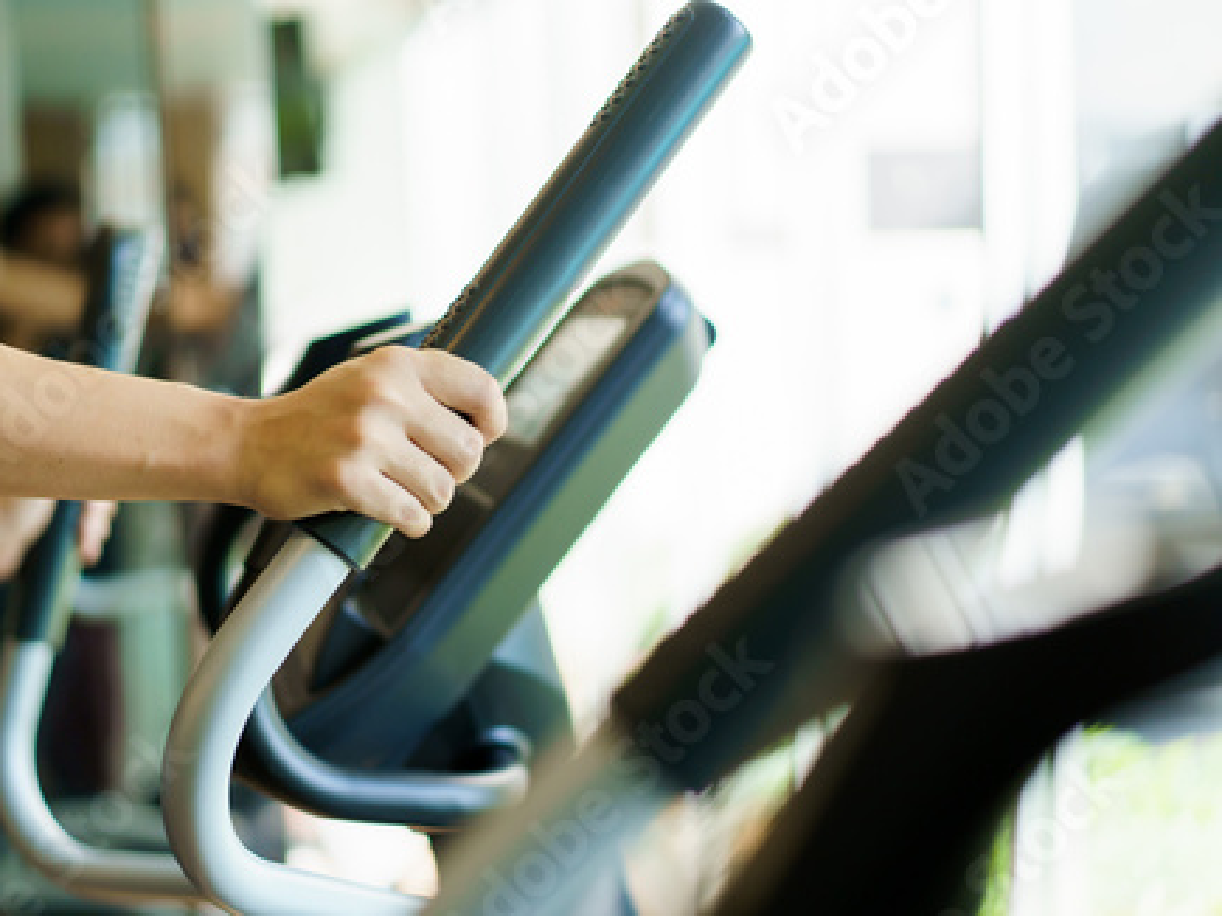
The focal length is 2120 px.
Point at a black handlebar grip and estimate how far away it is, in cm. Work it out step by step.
Position in the image: (577, 214)
Edge pixels: (330, 546), (723, 12)
Apparent span = sqrt((723 - 330)^2 + (546 - 12)^2) = 663 px
True span ≈ 27.0 cm
Distance from the camera = focal length * true span / apparent span = 2120 * 27.0 / 663 = 86.3 cm
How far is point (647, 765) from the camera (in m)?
0.778
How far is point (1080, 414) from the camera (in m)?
0.722
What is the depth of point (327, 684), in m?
1.010
